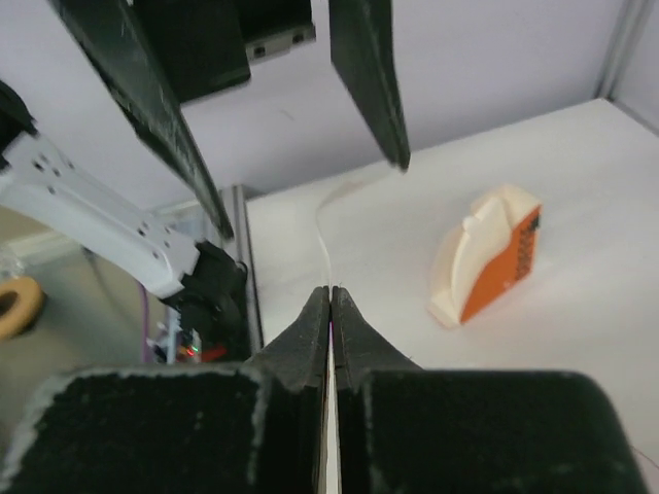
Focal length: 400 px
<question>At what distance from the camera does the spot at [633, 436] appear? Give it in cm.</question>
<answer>The depth is 40.4 cm.</answer>
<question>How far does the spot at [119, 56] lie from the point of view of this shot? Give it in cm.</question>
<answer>It's about 12.9 cm away.</answer>
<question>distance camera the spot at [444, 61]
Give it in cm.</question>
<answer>It's roughly 67.6 cm from the lens.</answer>
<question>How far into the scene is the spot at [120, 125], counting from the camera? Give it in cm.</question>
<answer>The camera is 65.4 cm from the spot at [120, 125].</answer>
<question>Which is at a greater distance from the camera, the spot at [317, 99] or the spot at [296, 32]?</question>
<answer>The spot at [317, 99] lies farther out.</answer>
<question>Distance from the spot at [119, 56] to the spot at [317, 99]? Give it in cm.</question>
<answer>It's about 59.1 cm.</answer>
